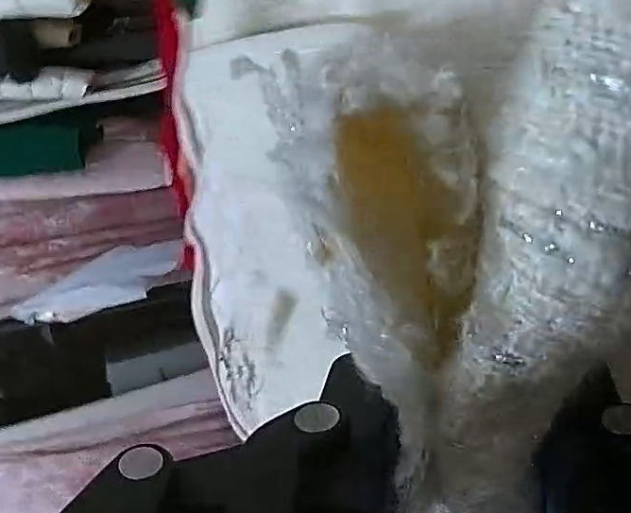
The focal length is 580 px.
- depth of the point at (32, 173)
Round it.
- 161 cm
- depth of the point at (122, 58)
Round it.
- 149 cm
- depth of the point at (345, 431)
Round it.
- 8 cm
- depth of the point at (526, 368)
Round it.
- 7 cm
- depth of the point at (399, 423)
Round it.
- 8 cm
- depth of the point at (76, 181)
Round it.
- 166 cm
